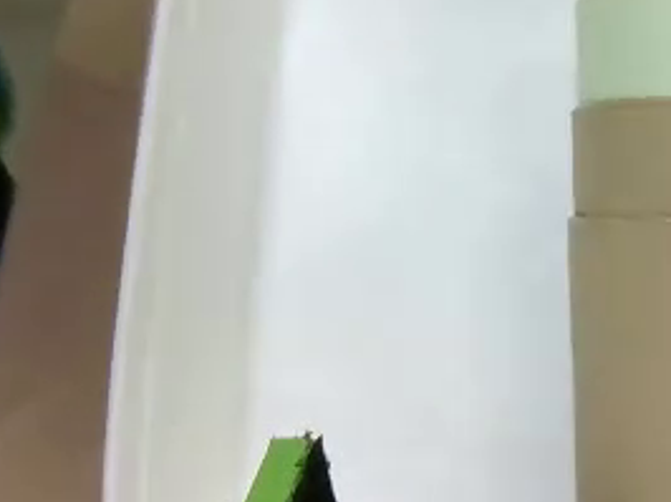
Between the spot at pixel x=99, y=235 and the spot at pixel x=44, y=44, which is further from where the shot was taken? the spot at pixel x=44, y=44
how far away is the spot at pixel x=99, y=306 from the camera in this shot roughly 53.8 cm
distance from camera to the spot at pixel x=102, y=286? roughly 54.3 cm
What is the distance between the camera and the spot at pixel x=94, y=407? roughly 51.6 cm
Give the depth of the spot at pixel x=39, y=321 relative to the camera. roughly 54.4 cm
